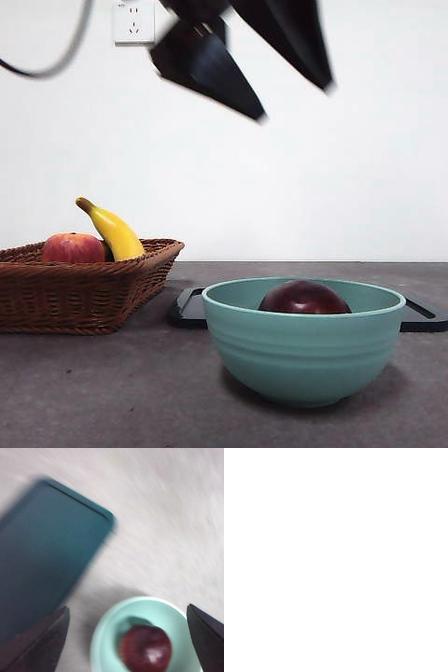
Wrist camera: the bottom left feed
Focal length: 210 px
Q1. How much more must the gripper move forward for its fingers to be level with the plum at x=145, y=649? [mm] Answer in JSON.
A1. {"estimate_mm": 78}

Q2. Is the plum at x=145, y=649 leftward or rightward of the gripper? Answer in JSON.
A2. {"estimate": "right"}

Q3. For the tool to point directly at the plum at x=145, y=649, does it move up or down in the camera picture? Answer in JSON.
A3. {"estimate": "down"}

